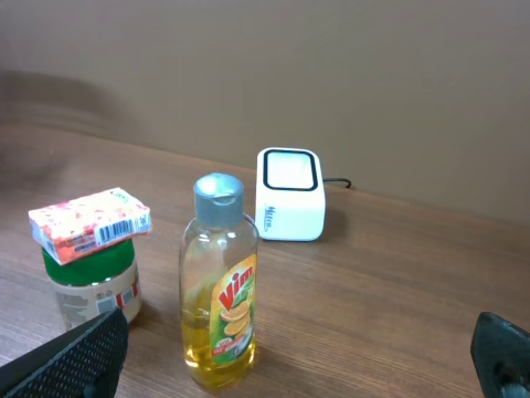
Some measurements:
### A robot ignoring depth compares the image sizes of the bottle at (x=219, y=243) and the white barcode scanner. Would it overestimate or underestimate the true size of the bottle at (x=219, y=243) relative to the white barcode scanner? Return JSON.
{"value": "overestimate"}

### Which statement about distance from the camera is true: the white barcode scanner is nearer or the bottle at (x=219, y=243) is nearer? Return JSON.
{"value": "the bottle is nearer"}

